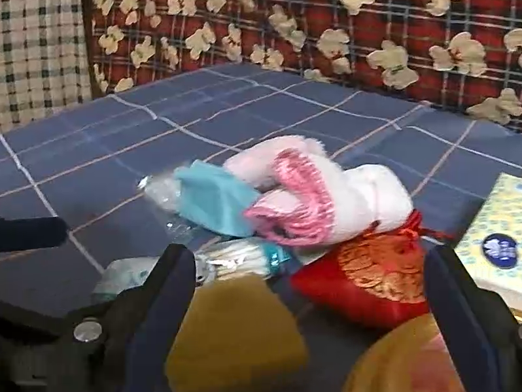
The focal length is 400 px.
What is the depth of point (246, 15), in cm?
68.7
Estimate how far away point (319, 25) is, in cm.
58.9
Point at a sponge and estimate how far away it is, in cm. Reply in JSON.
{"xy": [239, 345], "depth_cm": 15.9}
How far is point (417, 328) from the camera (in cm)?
15.4
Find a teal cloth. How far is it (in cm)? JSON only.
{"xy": [213, 197], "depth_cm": 27.9}
